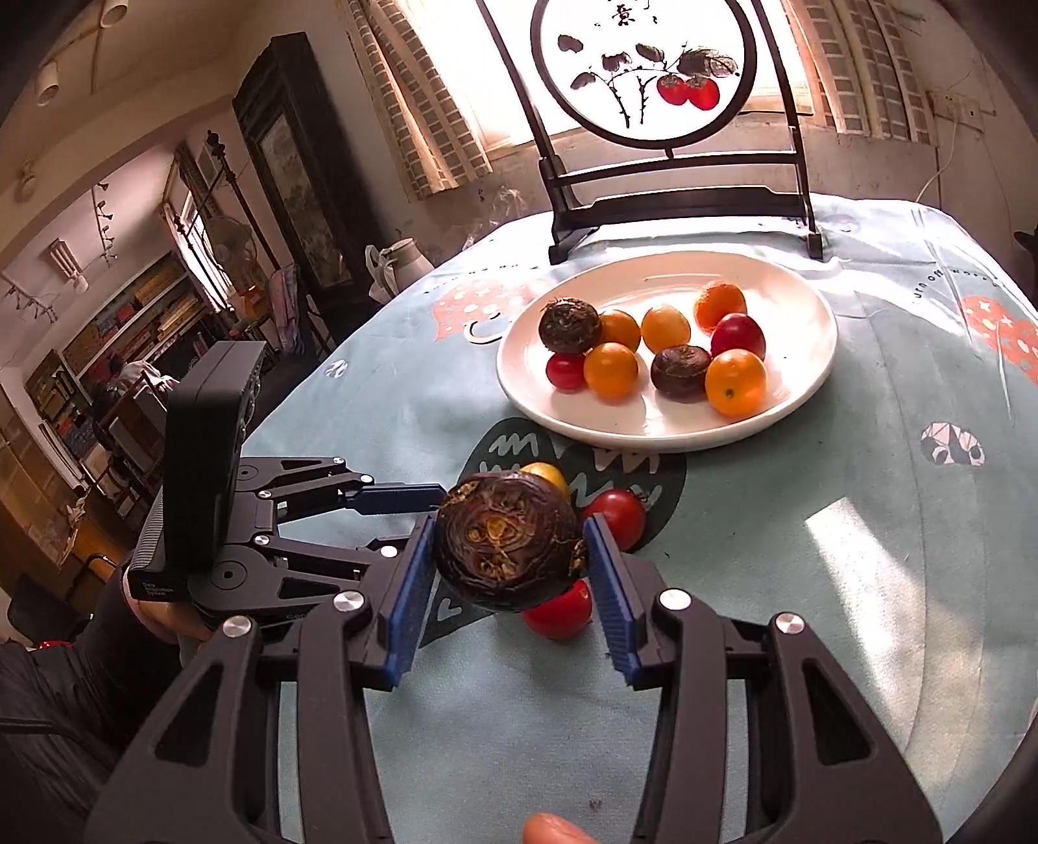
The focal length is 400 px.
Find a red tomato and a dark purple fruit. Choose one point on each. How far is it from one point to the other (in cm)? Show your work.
Red tomato: pixel (560, 614), depth ≈ 15.2 cm
Dark purple fruit: pixel (510, 541), depth ≈ 10.4 cm
Offset across the image ≈ 5.2 cm
Depth offset = 15.2 − 10.4 = 4.8 cm
Straight-line distance = √(offset across the image² + depth offset²) = √(5.2² + 4.8²) = 7.1 cm
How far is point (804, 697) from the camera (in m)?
0.04
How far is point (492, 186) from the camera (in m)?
1.18
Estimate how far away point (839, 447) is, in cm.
16.4
